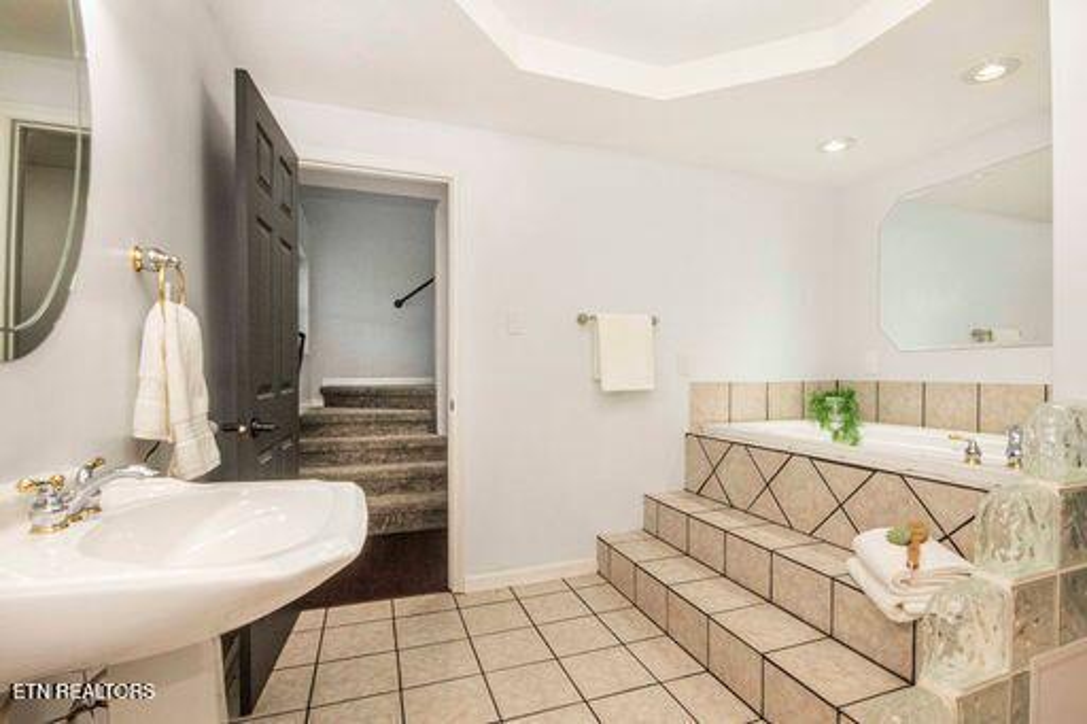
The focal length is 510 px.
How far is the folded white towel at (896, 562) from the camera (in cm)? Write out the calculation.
Opposite edges: (851, 546), (972, 570)
True size ≈ 33.1 cm
Size in pixels = sqrt((972 - 851)^2 + (570 - 546)^2) = 123 px
Depth = focal length * true size / size in pixels = 510 * 33.1 / 123 = 137.2 cm
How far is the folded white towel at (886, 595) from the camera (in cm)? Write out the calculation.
Opposite edges: (846, 564), (927, 607)
True size ≈ 24.2 cm
Size in pixels = sqrt((927 - 846)^2 + (607 - 564)^2) = 92 px
Depth = focal length * true size / size in pixels = 510 * 24.2 / 92 = 134.2 cm
